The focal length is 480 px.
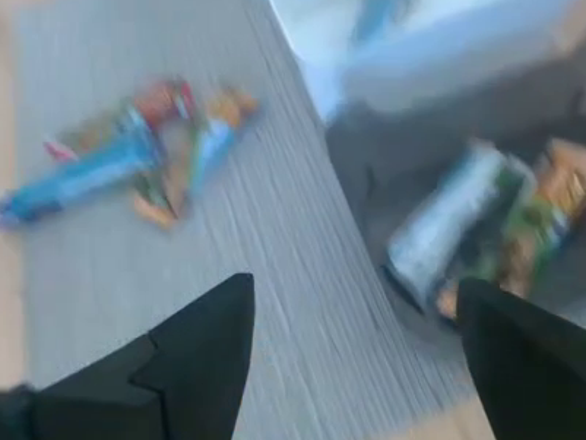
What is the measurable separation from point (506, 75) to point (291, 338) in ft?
0.782

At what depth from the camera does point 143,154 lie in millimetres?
351

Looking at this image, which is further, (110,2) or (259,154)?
(110,2)

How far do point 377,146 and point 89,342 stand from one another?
0.756 ft

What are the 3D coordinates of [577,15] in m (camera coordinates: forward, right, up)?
(0.354, 0.219, 0.157)

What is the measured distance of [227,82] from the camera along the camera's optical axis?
391 millimetres

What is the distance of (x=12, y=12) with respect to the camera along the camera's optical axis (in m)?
0.508

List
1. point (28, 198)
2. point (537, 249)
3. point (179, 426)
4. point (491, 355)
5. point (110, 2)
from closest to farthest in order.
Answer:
point (179, 426) < point (491, 355) < point (537, 249) < point (28, 198) < point (110, 2)

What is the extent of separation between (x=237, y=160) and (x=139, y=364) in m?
0.294

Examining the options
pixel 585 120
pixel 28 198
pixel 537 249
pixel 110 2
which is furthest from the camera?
pixel 110 2

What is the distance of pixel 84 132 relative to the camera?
370 mm

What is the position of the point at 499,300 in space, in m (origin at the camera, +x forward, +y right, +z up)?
(0.089, 0.040, -0.015)

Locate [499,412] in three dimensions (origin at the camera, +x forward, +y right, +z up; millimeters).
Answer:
(85, 38, -36)

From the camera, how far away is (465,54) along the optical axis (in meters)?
0.301

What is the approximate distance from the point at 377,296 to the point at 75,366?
19.5 centimetres

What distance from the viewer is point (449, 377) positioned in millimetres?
254

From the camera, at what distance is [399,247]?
0.872 feet

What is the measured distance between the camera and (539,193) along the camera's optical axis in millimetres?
269

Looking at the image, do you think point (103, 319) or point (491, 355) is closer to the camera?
point (491, 355)

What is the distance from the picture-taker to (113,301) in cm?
31.7

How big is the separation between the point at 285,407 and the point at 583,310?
17.5 cm

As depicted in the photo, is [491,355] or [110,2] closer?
[491,355]

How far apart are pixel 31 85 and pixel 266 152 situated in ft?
0.823
